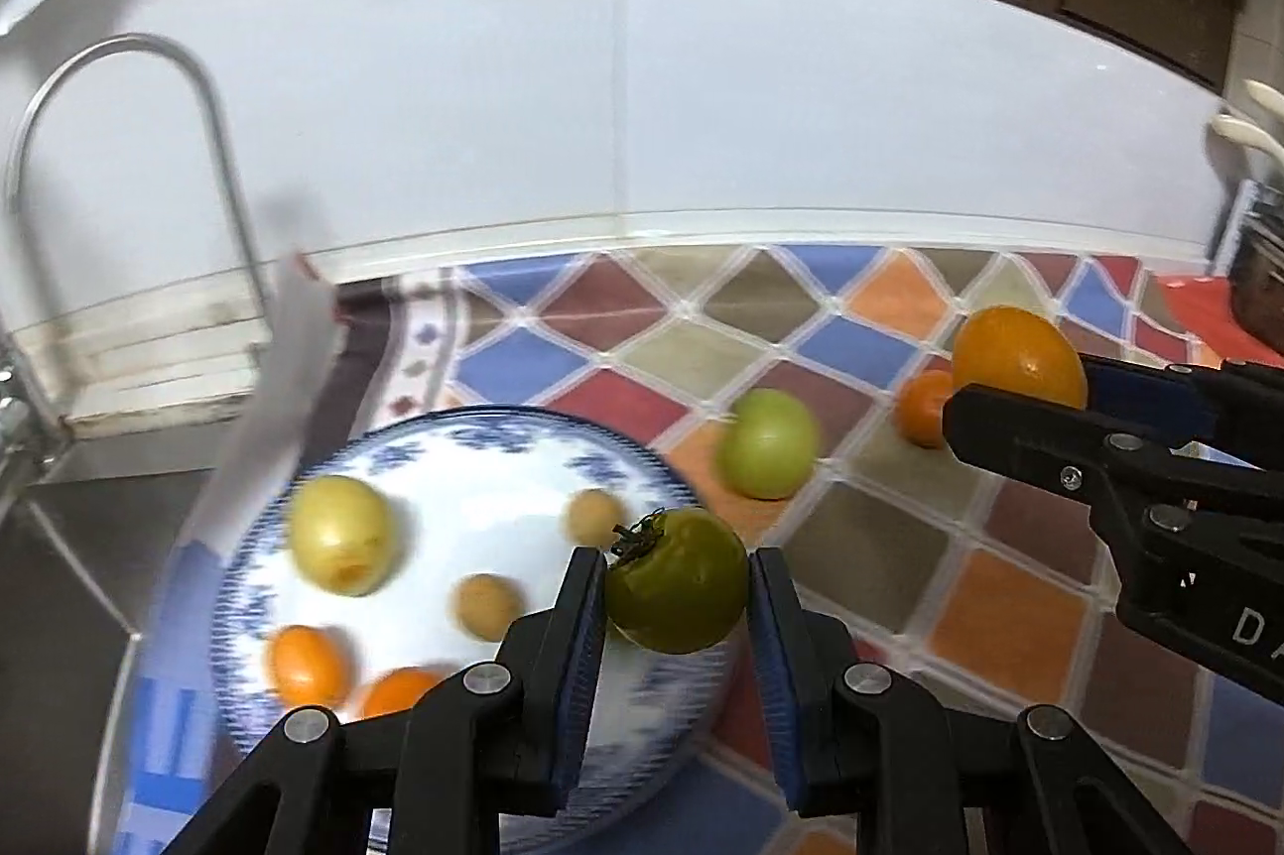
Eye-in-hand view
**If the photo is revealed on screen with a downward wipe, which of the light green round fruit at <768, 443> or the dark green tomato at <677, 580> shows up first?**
The light green round fruit

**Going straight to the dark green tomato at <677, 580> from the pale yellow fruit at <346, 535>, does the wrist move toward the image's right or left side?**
Right

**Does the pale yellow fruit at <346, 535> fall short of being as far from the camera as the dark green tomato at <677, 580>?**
No

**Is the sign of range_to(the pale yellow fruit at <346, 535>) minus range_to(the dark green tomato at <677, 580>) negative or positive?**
Positive

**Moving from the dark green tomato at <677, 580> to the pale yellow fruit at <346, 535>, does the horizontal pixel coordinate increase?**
No

